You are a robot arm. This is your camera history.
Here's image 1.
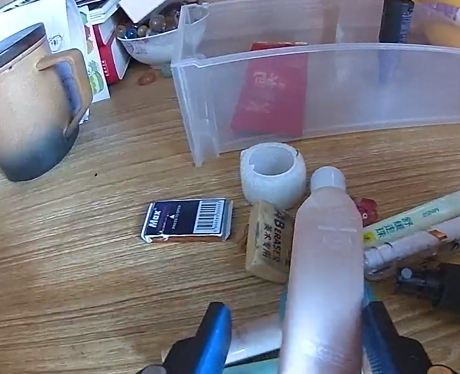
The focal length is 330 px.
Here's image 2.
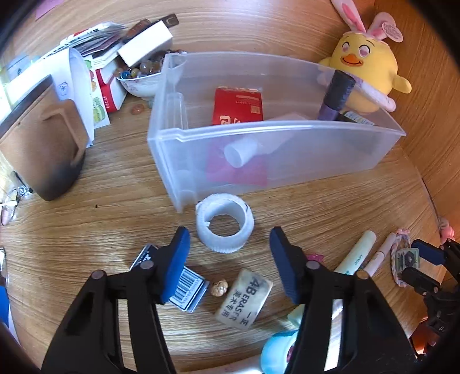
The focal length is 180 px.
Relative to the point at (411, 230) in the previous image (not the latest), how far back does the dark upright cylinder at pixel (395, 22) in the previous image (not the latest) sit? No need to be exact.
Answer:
8 cm
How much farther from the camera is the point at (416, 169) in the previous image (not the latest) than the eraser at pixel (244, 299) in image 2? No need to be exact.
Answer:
11 cm
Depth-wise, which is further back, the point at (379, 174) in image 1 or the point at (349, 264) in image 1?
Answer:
The point at (379, 174) in image 1
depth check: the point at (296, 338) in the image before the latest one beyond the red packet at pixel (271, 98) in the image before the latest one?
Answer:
No
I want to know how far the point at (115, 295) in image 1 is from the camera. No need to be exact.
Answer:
17 cm
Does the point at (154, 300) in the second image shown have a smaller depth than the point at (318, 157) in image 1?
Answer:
Yes
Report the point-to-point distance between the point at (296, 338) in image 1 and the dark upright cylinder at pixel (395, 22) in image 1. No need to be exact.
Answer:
26 cm
